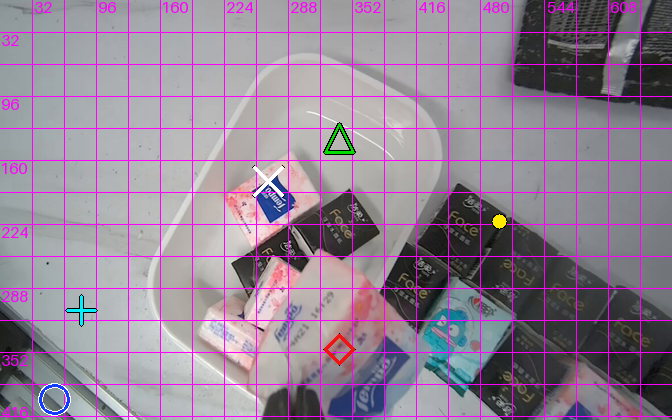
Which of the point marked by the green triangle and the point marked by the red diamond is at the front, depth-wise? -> point marked by the red diamond
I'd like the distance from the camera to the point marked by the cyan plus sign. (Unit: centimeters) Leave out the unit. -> 27.5
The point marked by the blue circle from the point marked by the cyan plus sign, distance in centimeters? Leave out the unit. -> 8.4
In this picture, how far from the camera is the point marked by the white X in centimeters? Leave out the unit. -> 27.5
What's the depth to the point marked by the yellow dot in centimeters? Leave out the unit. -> 28.5
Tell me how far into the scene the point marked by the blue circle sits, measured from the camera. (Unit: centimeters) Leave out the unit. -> 25.8
